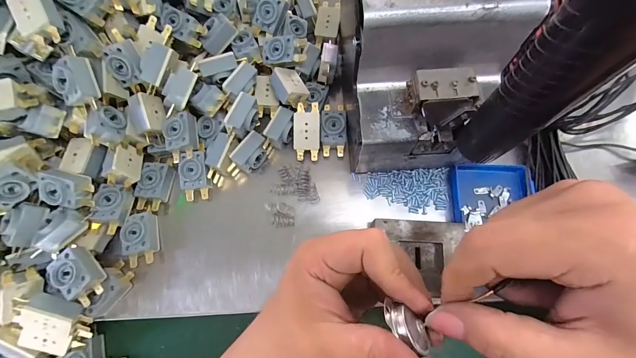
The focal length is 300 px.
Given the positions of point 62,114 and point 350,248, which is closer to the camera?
point 350,248

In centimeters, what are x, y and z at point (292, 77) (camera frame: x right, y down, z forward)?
(-2.7, -10.6, 31.0)

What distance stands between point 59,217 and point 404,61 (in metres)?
0.316

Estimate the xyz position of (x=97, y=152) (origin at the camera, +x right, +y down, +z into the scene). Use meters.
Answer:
(-0.213, -0.026, 0.288)

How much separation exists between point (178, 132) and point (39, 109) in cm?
11.2

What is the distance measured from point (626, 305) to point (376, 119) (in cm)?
17.7

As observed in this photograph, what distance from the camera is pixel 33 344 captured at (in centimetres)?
25.1

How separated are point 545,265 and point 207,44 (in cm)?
33.2

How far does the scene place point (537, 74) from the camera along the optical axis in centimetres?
15.0

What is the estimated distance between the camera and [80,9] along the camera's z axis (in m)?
0.273

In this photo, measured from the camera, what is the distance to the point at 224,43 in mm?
317

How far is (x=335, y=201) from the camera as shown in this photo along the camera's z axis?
30.4 cm

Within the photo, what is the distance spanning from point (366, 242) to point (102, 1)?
1.068ft

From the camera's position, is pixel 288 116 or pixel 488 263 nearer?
pixel 488 263

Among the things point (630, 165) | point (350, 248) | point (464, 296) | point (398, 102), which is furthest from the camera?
point (630, 165)

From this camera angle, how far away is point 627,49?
113mm

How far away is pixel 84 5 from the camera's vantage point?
0.273m

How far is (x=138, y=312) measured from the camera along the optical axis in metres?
0.278

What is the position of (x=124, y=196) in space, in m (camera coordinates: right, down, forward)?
(-0.182, 0.017, 0.280)

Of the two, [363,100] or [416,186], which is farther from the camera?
[416,186]

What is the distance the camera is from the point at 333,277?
0.164 m

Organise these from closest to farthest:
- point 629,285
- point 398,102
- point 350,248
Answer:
1. point 629,285
2. point 350,248
3. point 398,102

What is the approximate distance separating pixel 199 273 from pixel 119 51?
21.8 cm
